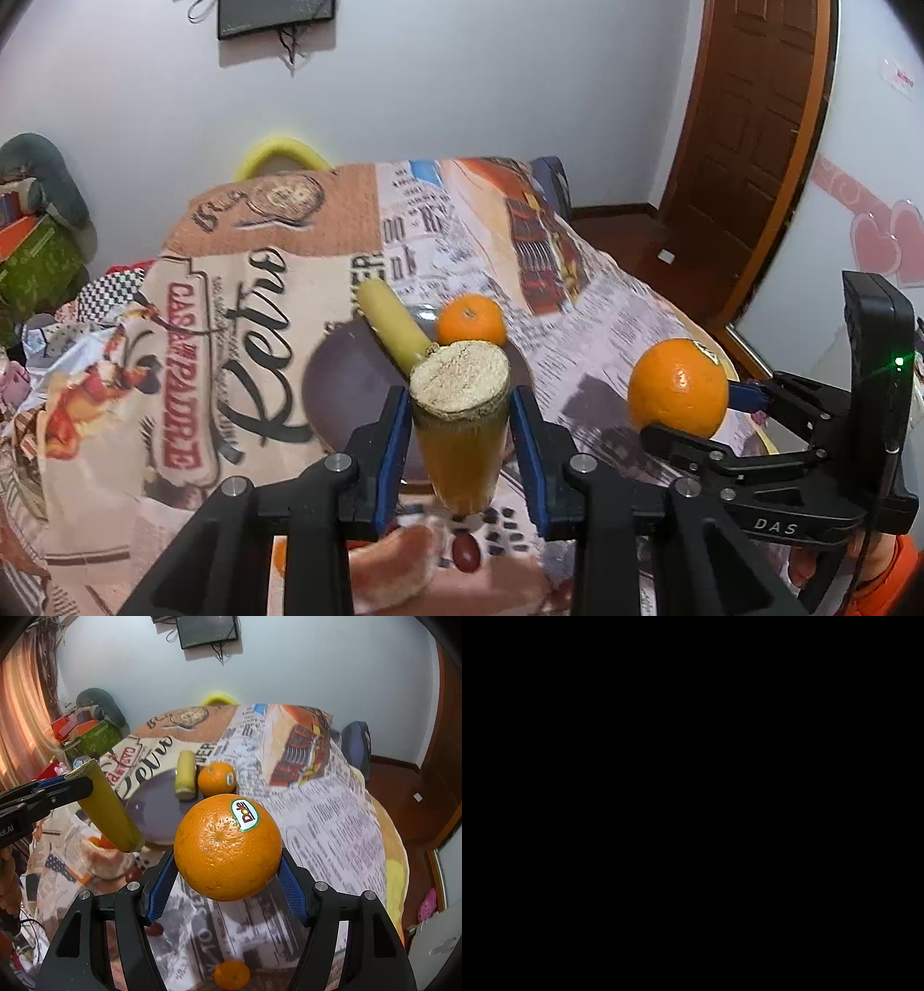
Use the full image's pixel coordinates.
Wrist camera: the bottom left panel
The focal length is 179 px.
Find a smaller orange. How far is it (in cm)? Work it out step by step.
Location: (216, 779)
Edges: (198, 781), (236, 775)
Span in the image = sqrt((236 - 198)^2 + (781 - 775)^2) = 38 px
Actual span ≈ 6.2 cm
Depth = focal length * actual span / span in the image = 179 * 6.2 / 38 = 29.2 cm
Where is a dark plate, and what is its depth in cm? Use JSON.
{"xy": [157, 812], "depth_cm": 29.0}
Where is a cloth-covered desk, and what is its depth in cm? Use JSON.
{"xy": [332, 801], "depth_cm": 25.7}
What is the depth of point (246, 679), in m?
1.025
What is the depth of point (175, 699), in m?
1.197
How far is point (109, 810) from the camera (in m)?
0.144
